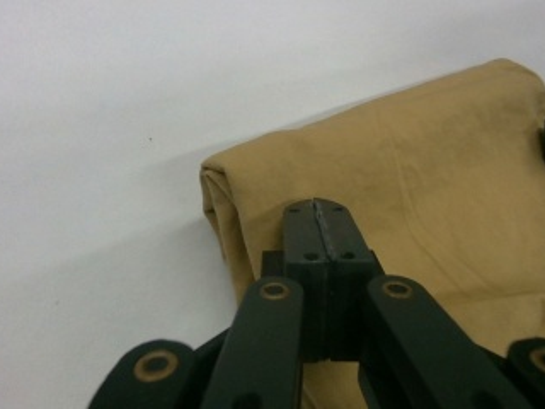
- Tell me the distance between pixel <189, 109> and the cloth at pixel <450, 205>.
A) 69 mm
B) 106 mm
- B) 106 mm
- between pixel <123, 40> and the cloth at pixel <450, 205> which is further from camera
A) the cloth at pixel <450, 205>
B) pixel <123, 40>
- B) pixel <123, 40>
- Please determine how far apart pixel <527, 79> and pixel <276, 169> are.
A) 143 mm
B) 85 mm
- A) 143 mm
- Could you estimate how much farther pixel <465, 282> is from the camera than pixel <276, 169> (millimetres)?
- 20 mm
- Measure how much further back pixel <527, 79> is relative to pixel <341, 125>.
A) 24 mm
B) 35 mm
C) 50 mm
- C) 50 mm
